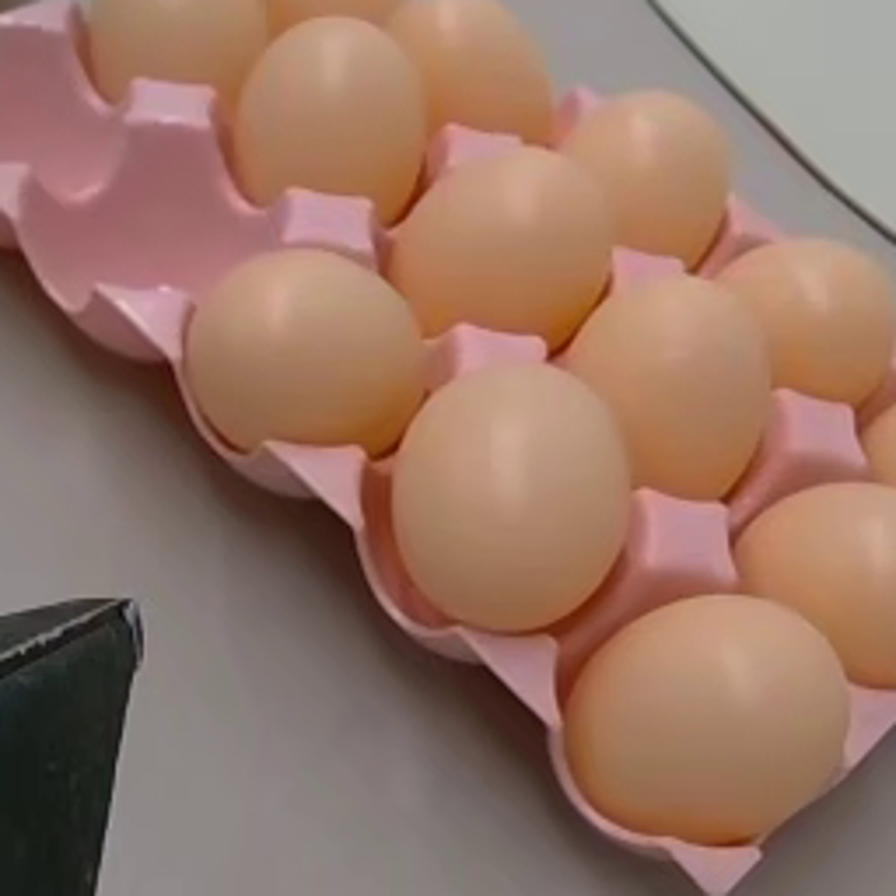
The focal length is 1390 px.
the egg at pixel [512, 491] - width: 0.037 m
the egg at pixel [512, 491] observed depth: 0.214 m
